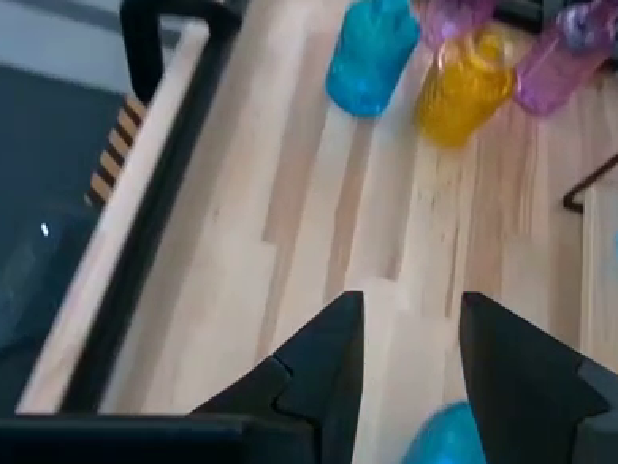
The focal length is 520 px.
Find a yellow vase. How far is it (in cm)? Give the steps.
Location: (469, 79)
Edge pixels: (420, 130), (505, 40)
Span in the image = √((505 − 420)² + (130 − 40)²) = 124 px
Actual span ≈ 10.7 cm
Depth = focal length × actual span / span in the image = 520 × 10.7 / 124 = 44.9 cm
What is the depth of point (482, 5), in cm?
48.2
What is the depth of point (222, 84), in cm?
44.9
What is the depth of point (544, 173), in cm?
50.5
